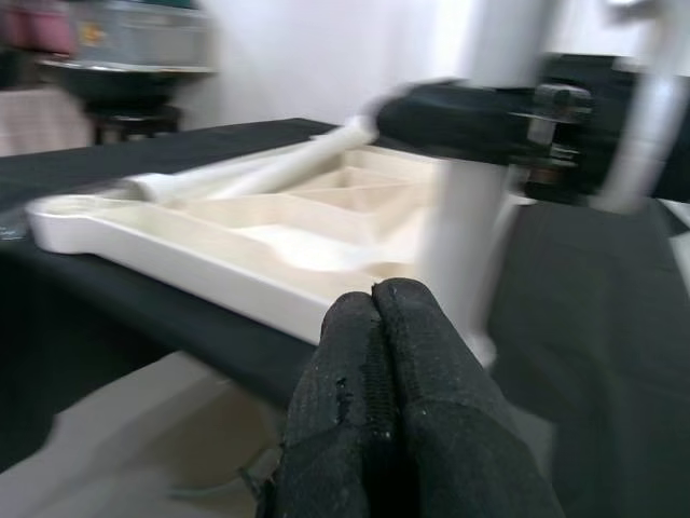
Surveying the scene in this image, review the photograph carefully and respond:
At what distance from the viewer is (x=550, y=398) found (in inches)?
9.47

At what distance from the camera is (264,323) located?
25.6 cm

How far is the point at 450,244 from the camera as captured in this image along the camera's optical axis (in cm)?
19.3

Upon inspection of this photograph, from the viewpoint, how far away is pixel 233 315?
26.4 cm

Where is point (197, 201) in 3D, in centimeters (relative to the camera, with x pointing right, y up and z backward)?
(-11.8, 4.5, -34.3)

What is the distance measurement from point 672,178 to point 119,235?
0.986 feet

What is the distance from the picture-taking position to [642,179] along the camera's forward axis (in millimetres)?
148

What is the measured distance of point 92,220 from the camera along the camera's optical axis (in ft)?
0.976

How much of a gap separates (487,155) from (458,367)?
0.112 m

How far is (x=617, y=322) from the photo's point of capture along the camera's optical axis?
32.7 centimetres

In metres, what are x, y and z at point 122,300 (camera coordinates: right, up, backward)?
(-0.140, -0.026, -0.271)

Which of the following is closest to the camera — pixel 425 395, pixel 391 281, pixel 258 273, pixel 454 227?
pixel 425 395

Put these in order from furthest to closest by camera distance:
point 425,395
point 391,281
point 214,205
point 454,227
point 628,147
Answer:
point 214,205
point 454,227
point 628,147
point 391,281
point 425,395

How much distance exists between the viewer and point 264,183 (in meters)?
0.386

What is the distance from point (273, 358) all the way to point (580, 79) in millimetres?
188

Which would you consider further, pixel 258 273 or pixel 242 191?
pixel 242 191

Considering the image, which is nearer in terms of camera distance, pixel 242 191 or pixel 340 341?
pixel 340 341

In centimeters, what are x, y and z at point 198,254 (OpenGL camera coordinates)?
(-8.9, 0.3, -26.1)

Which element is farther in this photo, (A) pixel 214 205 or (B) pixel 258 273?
(A) pixel 214 205

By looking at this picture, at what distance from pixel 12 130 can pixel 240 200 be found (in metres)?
0.971

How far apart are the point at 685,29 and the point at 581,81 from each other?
3.9cm

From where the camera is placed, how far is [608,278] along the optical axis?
388 mm

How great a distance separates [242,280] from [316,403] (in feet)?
0.642
